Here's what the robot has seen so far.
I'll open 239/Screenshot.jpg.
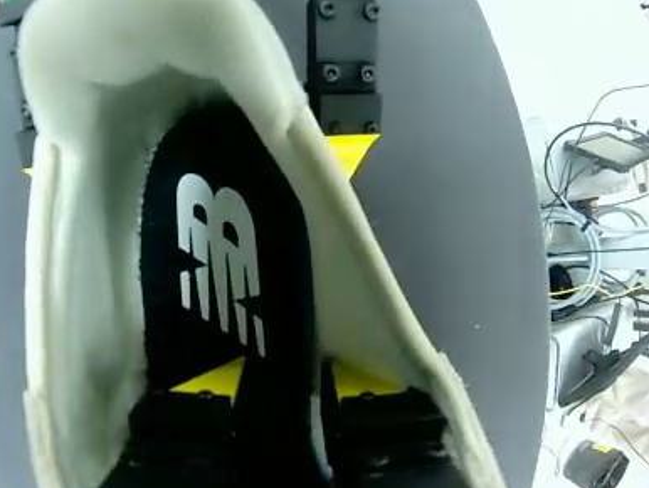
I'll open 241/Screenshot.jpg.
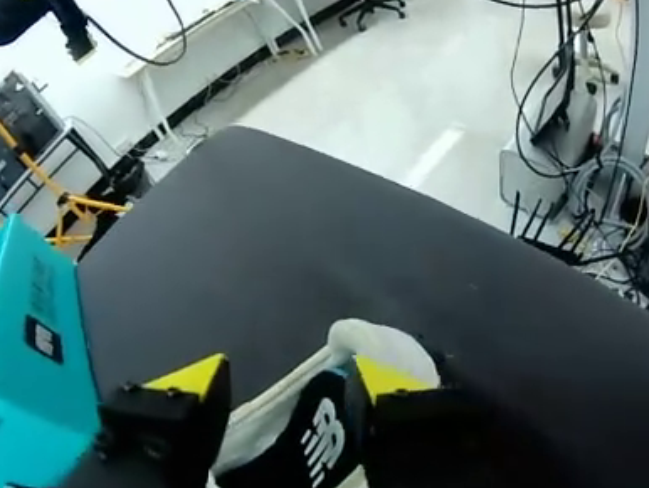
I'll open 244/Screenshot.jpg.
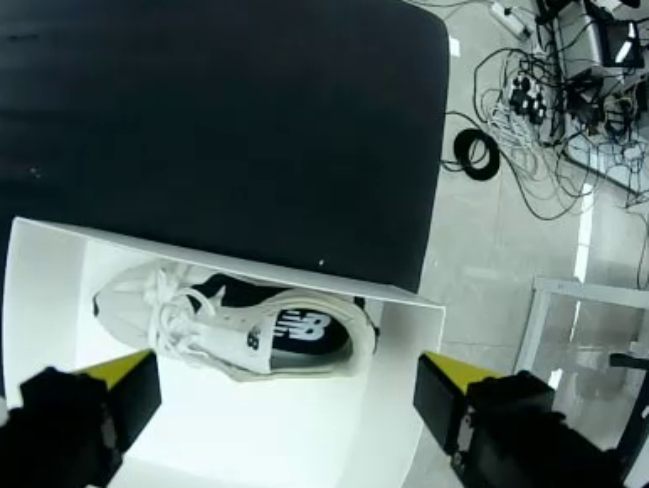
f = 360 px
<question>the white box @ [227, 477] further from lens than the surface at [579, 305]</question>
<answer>No.</answer>
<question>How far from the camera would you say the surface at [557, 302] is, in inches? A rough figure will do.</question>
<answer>51</answer>
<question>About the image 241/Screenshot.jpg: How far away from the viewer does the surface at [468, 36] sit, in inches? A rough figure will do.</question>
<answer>80</answer>
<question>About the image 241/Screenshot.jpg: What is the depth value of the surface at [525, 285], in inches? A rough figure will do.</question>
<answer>10</answer>
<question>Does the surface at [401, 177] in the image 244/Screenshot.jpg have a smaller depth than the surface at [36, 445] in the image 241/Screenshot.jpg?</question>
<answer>No.</answer>
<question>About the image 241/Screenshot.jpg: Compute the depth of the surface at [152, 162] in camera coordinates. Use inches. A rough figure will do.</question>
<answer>103</answer>
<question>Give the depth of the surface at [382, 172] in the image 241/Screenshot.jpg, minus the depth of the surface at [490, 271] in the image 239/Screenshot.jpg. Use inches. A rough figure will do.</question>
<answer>53</answer>
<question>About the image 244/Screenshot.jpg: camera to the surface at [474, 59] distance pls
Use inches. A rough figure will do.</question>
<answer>49</answer>
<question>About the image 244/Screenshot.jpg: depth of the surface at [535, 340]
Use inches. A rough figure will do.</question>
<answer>49</answer>
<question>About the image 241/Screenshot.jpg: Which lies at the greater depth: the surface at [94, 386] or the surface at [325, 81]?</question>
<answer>surface at [325, 81]</answer>
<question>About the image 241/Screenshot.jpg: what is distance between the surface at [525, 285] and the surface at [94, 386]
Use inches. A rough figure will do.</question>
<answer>18</answer>
